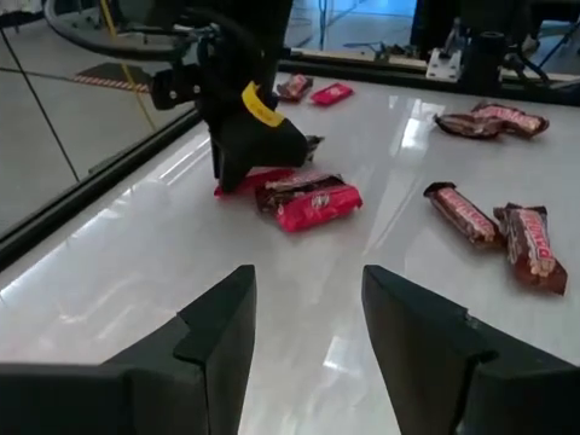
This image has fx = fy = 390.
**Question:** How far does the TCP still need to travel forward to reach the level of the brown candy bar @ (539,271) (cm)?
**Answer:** 16.7

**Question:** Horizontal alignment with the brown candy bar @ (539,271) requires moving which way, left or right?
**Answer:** right

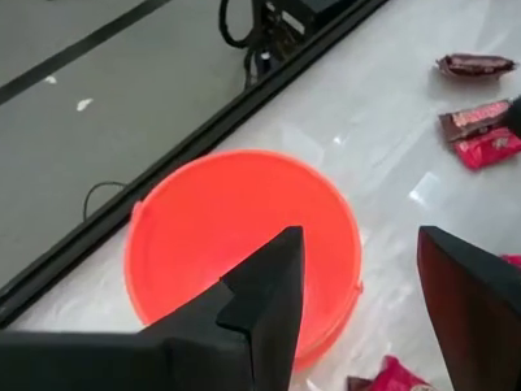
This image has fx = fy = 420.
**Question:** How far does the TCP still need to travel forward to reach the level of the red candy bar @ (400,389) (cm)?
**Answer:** 15.6

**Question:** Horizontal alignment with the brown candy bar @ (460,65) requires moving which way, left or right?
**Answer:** right

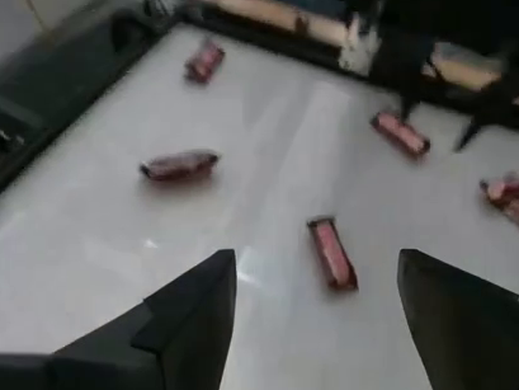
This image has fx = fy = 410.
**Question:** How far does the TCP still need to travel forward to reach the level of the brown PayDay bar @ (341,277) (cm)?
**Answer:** 27.1

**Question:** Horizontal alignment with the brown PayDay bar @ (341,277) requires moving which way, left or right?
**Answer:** right

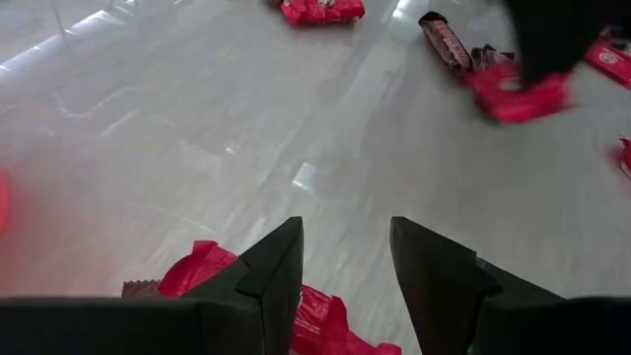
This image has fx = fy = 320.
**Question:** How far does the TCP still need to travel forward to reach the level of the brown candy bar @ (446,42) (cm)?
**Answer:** 24.5

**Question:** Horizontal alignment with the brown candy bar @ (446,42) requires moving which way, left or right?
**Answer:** right

